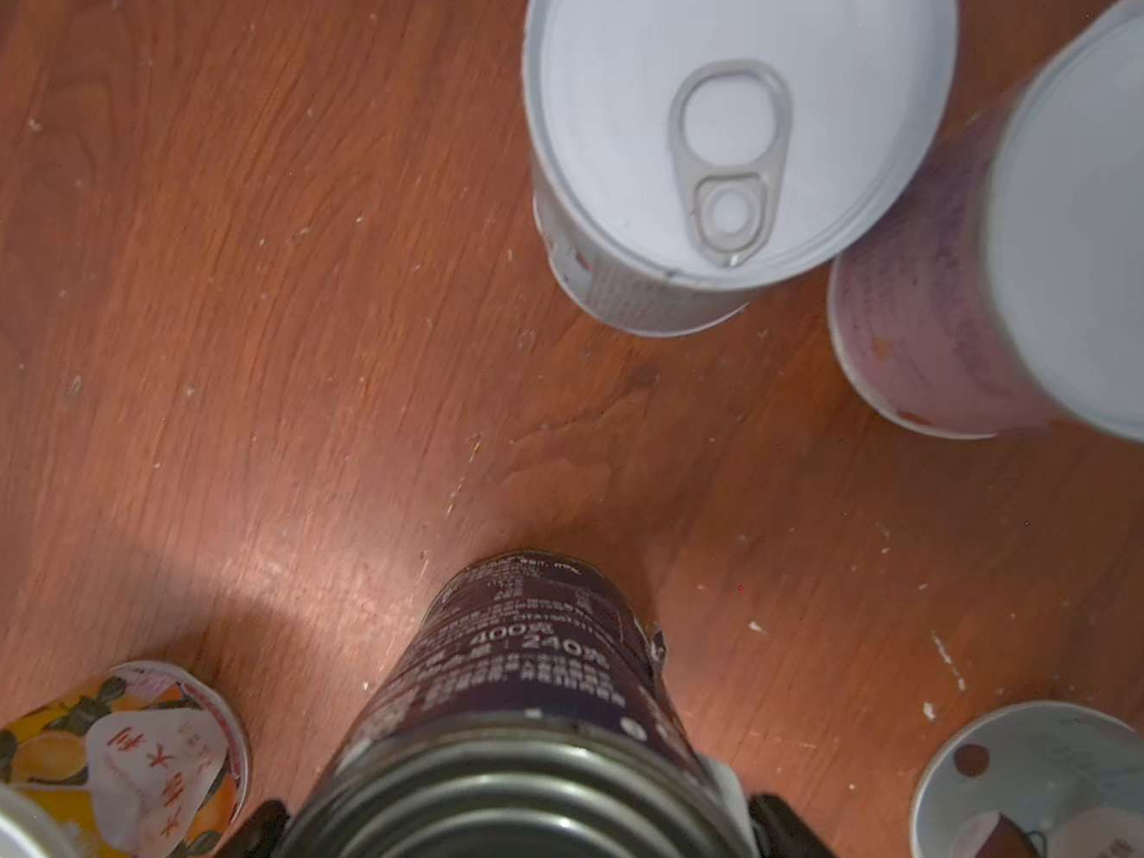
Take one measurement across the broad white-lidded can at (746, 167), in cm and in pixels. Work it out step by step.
Actual span: about 6.8 cm
Endpoints: (534, 167), (917, 167)
Apparent span = 917 - 534 = 383 px
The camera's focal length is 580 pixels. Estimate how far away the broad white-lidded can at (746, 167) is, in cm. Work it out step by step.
Depth = focal length * actual span / apparent span = 580 * 6.8 / 383 = 10.3 cm
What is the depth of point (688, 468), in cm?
17.2
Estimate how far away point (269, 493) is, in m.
0.183
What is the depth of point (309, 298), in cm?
17.6
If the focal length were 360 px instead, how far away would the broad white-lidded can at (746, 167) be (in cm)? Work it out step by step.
Depth = focal length * actual span / apparent span = 360 * 6.8 / 383 = 6.4 cm
